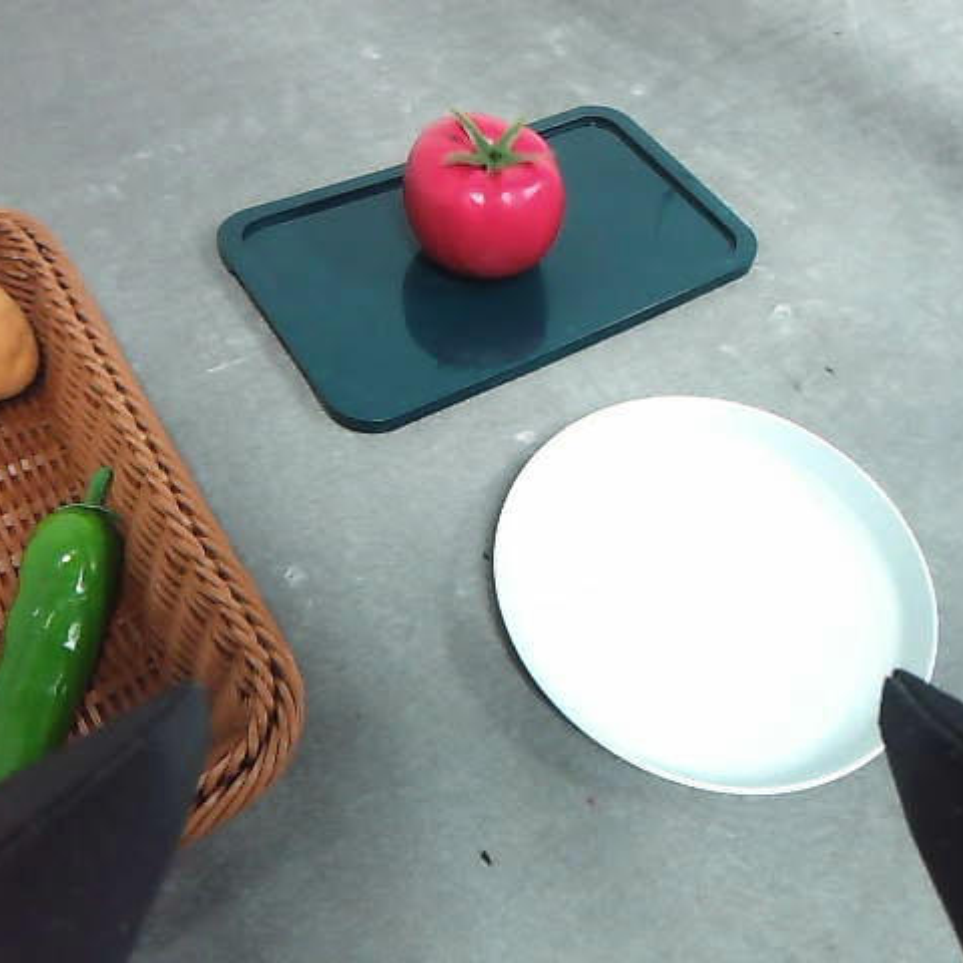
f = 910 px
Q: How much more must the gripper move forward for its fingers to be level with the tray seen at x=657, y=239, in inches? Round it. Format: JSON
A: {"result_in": 17}
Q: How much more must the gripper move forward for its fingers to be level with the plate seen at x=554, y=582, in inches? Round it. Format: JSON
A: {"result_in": 9}
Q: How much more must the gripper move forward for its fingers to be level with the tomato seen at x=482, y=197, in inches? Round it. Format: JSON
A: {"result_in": 14}
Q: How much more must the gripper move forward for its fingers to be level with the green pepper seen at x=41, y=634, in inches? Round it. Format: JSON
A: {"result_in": 7}
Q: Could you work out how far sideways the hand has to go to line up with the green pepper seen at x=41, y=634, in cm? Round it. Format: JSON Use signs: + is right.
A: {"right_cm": -17}
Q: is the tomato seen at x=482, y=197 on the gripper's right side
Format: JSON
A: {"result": false}
